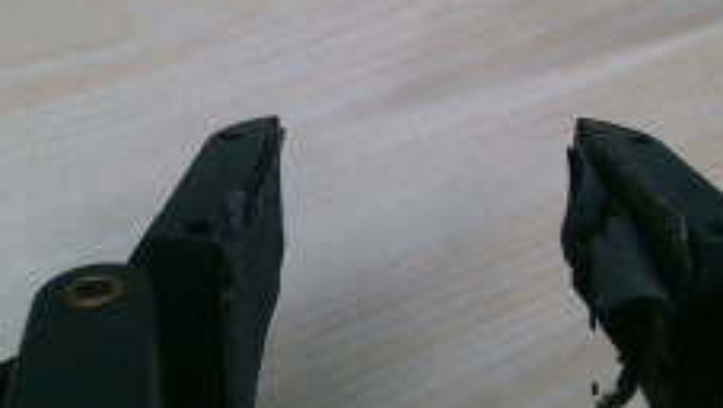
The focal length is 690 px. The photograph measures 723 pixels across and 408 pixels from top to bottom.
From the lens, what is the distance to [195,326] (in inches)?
2.92

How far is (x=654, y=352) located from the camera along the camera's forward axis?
77mm

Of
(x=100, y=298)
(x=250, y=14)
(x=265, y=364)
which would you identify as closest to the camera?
(x=100, y=298)

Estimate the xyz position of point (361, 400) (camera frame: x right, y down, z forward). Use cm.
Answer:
(0.0, 3.4, 12.5)

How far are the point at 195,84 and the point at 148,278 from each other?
8.4cm

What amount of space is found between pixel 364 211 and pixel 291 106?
0.095ft

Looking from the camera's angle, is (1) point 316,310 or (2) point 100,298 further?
(1) point 316,310

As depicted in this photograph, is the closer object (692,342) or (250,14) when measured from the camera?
(692,342)

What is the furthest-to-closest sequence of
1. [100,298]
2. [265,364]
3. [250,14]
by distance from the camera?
[250,14]
[265,364]
[100,298]

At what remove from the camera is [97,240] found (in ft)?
0.423

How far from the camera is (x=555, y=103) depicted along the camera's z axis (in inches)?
6.44

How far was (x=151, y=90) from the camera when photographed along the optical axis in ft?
0.476

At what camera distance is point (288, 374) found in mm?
125

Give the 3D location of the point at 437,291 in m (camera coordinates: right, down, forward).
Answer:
(0.015, 0.017, 0.136)

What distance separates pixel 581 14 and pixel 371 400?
4.54 inches

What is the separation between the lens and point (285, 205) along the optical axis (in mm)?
139

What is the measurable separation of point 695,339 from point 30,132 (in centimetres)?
12.2

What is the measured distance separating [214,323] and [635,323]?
4.6cm

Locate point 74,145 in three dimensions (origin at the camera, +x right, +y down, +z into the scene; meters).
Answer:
(-0.057, -0.012, 0.137)

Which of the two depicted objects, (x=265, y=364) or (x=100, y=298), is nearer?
(x=100, y=298)

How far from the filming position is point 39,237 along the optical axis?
12.7 cm

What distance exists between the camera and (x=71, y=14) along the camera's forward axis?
5.92 inches

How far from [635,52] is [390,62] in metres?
0.067
